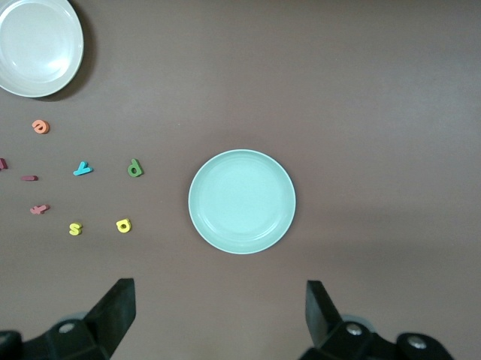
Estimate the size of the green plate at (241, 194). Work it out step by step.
Real size: about 19.7 cm
Edges: (189, 201), (294, 201)
Size in the image = 294 - 189 = 105 px
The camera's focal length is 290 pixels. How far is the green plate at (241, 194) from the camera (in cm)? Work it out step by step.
Depth = focal length * real size / size in the image = 290 * 19.7 / 105 = 54.4 cm
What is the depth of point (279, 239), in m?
0.570
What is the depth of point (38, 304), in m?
0.611
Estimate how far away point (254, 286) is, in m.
0.586
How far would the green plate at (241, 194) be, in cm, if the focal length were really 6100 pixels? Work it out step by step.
Depth = focal length * real size / size in the image = 6100 * 19.7 / 105 = 1144.5 cm
